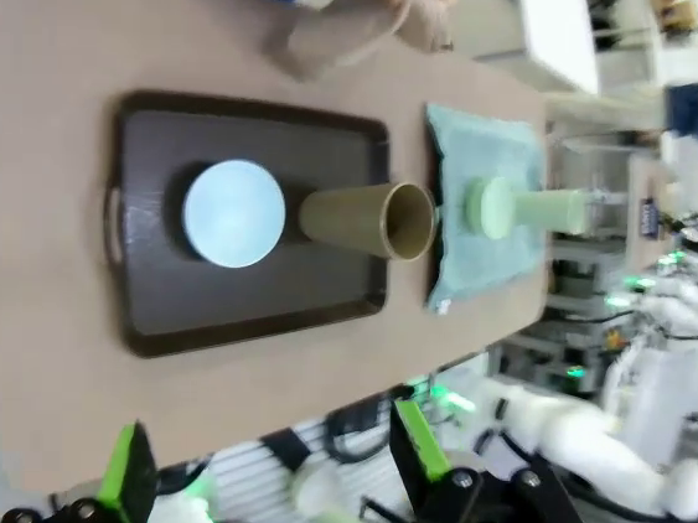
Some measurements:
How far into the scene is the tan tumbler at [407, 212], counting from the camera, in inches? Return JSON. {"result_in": 20.5}
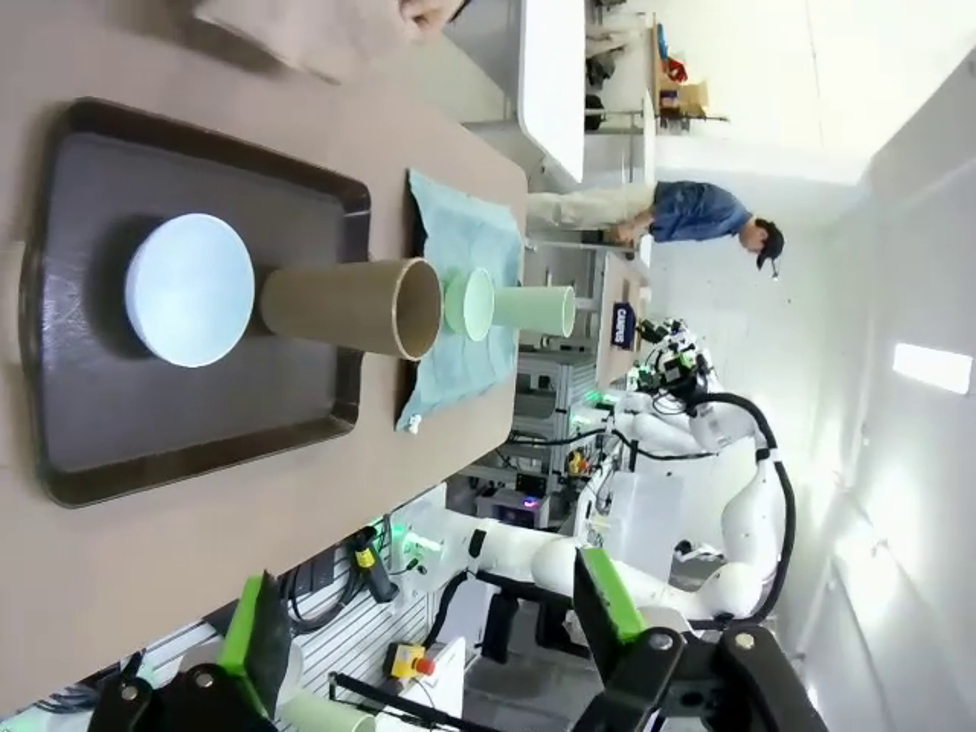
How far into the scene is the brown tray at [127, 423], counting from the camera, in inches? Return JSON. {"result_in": 14.9}
